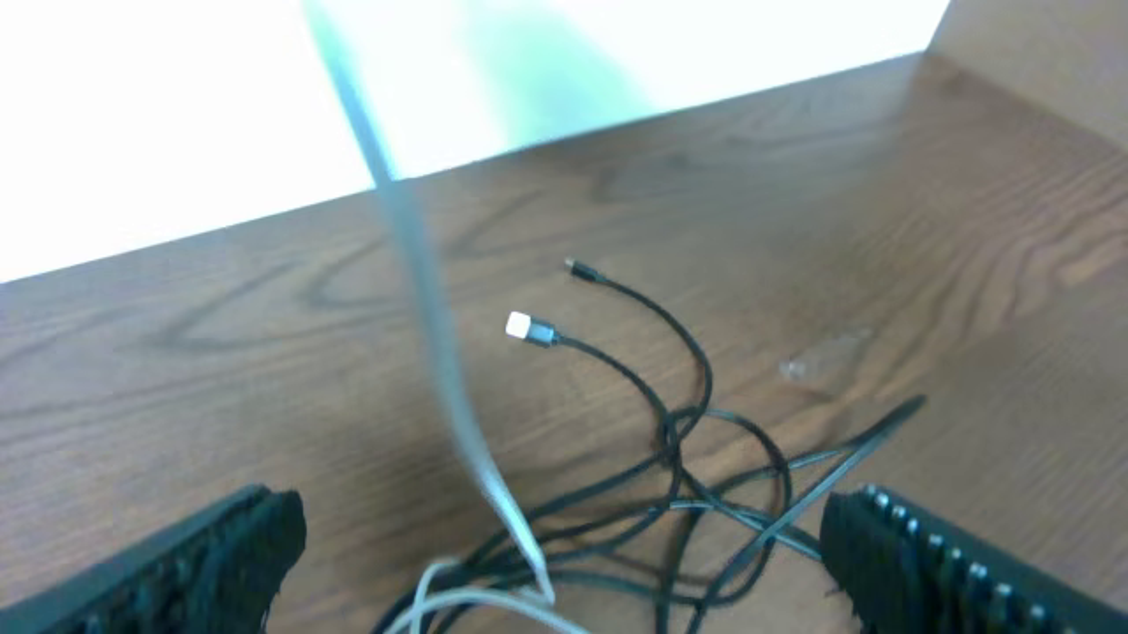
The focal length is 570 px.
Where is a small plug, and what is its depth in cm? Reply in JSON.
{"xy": [526, 328], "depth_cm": 38.7}
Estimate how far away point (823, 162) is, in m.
0.545
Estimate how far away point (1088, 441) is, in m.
0.355
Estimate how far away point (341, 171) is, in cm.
45.9
